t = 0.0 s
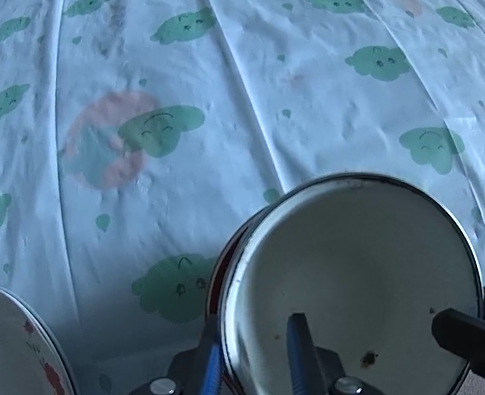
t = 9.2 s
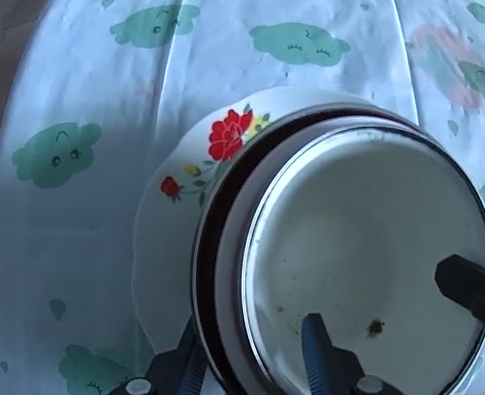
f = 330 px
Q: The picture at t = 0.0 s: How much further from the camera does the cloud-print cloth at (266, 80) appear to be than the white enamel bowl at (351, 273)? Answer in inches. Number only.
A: 5.0
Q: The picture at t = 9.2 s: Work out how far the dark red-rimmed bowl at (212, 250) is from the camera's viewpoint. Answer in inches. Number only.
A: 3.6
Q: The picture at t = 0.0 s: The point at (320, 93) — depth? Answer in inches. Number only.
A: 10.2
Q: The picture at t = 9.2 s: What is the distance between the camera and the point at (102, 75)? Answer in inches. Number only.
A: 8.0
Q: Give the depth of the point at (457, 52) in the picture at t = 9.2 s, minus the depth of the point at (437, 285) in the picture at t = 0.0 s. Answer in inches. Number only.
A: 4.5
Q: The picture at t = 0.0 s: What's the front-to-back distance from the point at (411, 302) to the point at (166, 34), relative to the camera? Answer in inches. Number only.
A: 6.2
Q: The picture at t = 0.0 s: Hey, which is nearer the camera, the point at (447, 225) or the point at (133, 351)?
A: point at (447, 225)
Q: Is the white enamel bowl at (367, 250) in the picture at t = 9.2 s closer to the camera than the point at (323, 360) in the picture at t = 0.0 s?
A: No.
